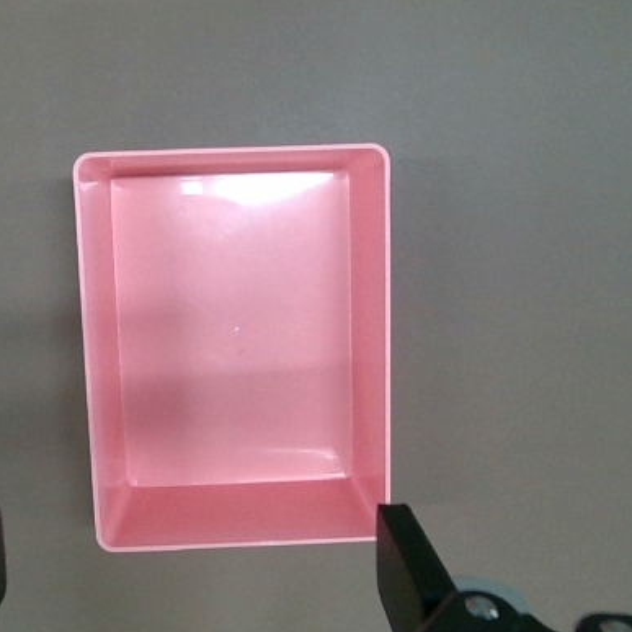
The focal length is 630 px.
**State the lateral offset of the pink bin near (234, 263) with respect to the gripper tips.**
0.7 in to the right

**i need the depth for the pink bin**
Around 23.0 in

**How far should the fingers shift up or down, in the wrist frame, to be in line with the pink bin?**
1.3 in up

